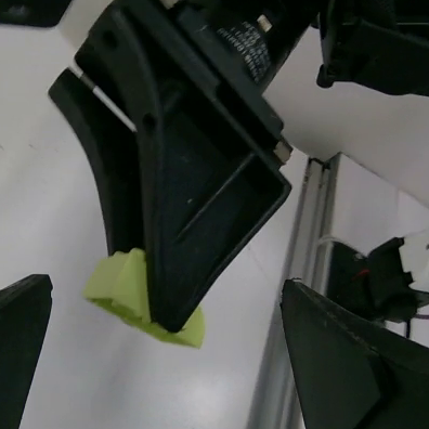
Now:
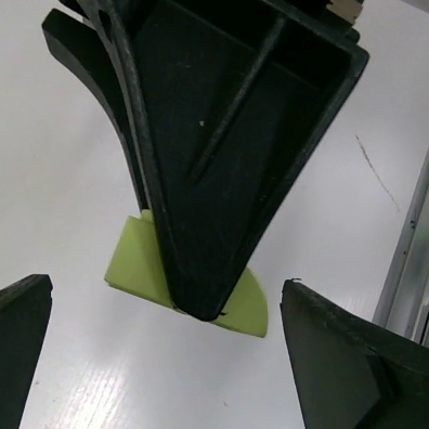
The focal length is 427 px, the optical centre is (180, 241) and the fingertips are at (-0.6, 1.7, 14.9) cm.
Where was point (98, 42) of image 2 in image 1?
[110, 116]
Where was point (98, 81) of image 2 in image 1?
[97, 142]
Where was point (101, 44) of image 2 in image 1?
[122, 125]
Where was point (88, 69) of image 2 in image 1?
[91, 129]
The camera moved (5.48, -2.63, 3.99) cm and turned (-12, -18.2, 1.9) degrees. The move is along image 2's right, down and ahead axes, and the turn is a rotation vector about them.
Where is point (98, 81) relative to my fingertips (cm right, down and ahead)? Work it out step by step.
In image 1: (97, 142)
Lens distortion: small
Without the rotation = (97, 142) rotated by (12, 18.2, -1.9) degrees = (228, 43)
Shift in x = 228 - 98 = 130 px
Pixels from centre = 228 - 180 = 48 px
Depth = (focal length * move right - pixels from centre * move ahead) / shift = (427 * 5.48 - 48 * 3.99) / 130 = (2339.96 - 191.52) / 130 = 2148.44 / 130 = 16.5 cm
Right of the camera = (x - centre x) * depth / focal length = (98 - 180) * 16.5 / 427 = -3.2 cm
Down from the camera = (y - centre y) * depth / focal length = (81 - 241) * 16.5 / 427 = -6.2 cm
Offset = (right, down, depth) - fingertips = (-3.2, -6.2, 16.5) - (-0.6, 1.7, 14.9) = (-2.6, -7.9, 1.6) cm
Between the fingers? no
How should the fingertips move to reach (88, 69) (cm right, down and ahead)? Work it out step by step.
In image 1: (91, 129)
Lens distortion: small
Without the rotation = (91, 129) rotated by (12, 18.2, -1.9) degrees = (222, 30)
Shift in x = 222 - 88 = 134 px
Pixels from centre = 222 - 180 = 42 px
Depth = (focal length * move right - pixels from centre * move ahead) / shift = (427 * 5.48 - 42 * 3.99) / 134 = (2339.96 - 167.58) / 134 = 2172.38 / 134 = 16.2 cm
Right of the camera = (x - centre x) * depth / focal length = (88 - 180) * 16.2 / 427 = -3.5 cm
Down from the camera = (y - centre y) * depth / focal length = (69 - 241) * 16.2 / 427 = -6.5 cm
Offset = (right, down, depth) - fingertips = (-3.5, -6.5, 16.2) - (-0.6, 1.7, 14.9) = (-2.9, -8.2, 1.3) cm
Between the fingers? no
